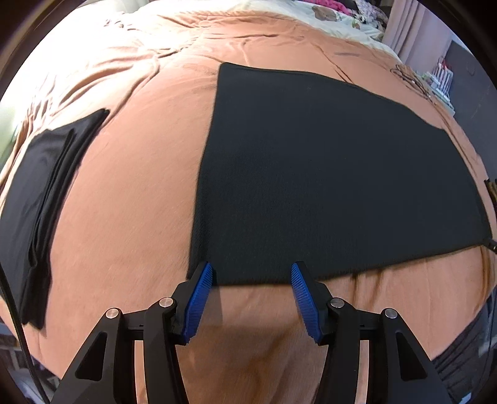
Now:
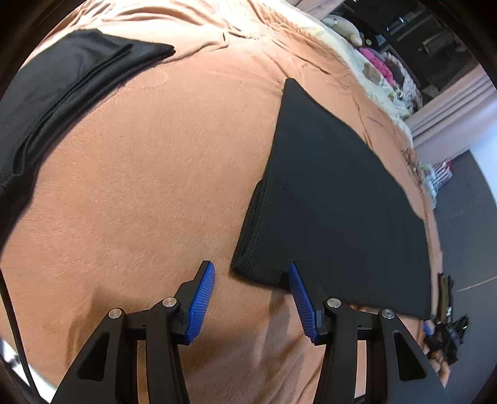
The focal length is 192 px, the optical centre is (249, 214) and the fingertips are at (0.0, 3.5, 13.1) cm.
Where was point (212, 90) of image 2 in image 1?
[145, 125]
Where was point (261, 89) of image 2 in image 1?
[193, 92]
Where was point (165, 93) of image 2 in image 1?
[108, 152]
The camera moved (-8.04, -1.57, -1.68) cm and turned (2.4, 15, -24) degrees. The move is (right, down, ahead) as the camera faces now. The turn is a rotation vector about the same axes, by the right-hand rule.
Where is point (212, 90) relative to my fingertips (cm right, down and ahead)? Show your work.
Match in image 1: (145, 125)
Lens distortion: too large to triangulate
Depth ≈ 19.1 cm
Right of the camera ≈ -4.4 cm
Down from the camera ≈ -14.7 cm
Offset = (right, down, depth) - fingertips = (-4.4, -14.7, 19.1) - (0.0, 3.5, 13.1) = (-4.4, -18.2, 6.0) cm
Would the fingertips close on that exact spot? no
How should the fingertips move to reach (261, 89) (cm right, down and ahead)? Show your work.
Match in image 1: (193, 92)
Lens distortion: large, but it has little effect on this depth
Corrected for the turn = (193, 92) rotated by (-2.4, -15, 24) degrees = (196, 71)
Shift in x = 196 - 261 = -65 px
Pixels from centre = 196 - 249 = -53 px
Depth = (focal length · move right - pixels from centre · move ahead) / shift = (192 · (-8.04) - (-53) · (-1.68)) / (-65) = (-1543.68 - 89.04) / (-65) = -1632.72 / (-65) = 25.1 cm
Right of the camera ≈ 1.9 cm
Down from the camera ≈ -19.4 cm
Offset = (right, down, depth) - fingertips = (1.9, -19.4, 25.1) - (0.0, 3.5, 13.1) = (1.9, -22.9, 12.0) cm
Would the fingertips close on that exact spot? no
